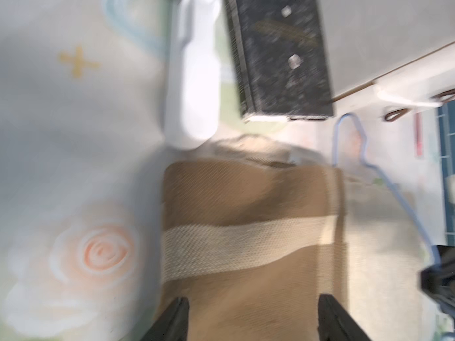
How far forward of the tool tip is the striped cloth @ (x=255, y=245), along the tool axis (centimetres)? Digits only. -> 7.0
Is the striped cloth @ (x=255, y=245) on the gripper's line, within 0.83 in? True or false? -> False.
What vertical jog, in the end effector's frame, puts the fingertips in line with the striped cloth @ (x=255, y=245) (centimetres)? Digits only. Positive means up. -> -3.8
